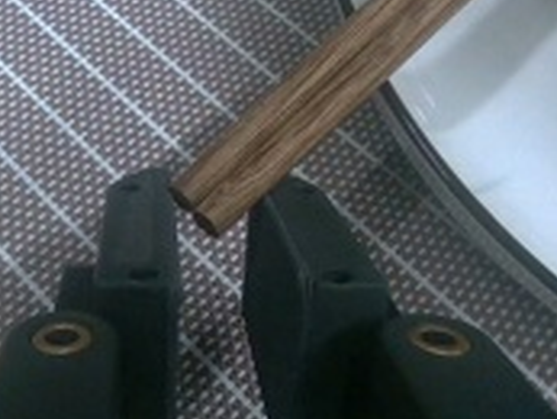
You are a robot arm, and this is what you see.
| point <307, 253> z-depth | 84 millimeters |
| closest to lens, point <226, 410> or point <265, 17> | point <226, 410> |
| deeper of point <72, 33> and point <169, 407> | point <72, 33> |
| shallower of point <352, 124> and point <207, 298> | point <207, 298> |
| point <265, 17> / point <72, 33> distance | 41 millimeters |
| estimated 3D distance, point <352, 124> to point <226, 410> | 61 millimeters |
